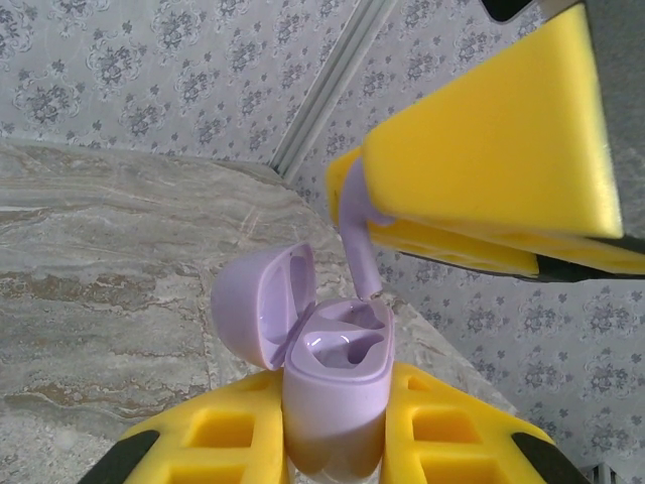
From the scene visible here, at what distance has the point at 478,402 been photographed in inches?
2.80

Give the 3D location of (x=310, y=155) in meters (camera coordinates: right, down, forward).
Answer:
(-0.033, -0.176, 0.801)

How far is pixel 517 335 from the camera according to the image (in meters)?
0.616

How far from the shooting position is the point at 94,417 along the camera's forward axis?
25.4 cm

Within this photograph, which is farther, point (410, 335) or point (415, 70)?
point (415, 70)

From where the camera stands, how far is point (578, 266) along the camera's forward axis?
0.114 meters

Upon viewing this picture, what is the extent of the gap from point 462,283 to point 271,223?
1.077 feet

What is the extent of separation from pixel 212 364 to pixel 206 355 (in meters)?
0.010

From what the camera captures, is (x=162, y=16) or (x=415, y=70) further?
(x=415, y=70)

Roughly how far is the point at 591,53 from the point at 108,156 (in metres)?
0.544

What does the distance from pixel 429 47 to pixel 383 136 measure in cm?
67.6

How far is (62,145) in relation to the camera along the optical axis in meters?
0.467

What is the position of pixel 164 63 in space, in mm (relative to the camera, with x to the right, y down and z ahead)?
(-213, -235, 513)

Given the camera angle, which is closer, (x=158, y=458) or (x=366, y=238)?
(x=158, y=458)

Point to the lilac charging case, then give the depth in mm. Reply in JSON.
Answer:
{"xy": [338, 393], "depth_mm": 66}

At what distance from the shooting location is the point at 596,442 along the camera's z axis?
569mm

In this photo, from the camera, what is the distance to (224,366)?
340 mm

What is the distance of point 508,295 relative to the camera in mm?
619
